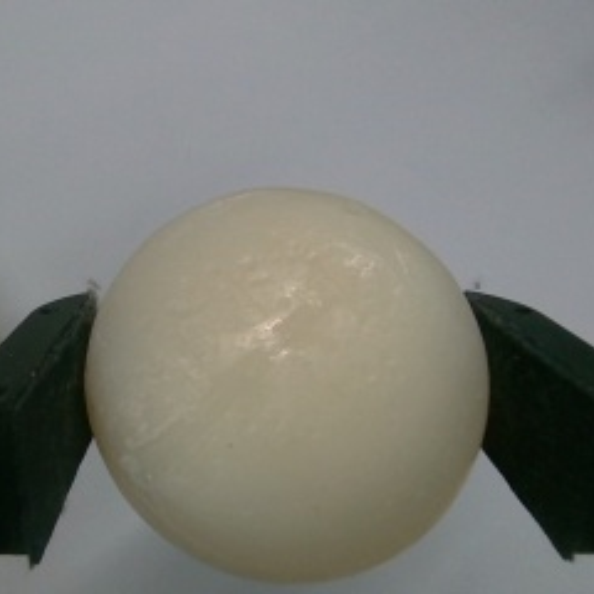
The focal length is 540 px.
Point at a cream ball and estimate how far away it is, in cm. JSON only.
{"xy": [285, 379], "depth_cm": 7.4}
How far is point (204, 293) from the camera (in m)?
0.08
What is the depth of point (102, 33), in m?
0.32
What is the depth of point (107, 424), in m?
0.08
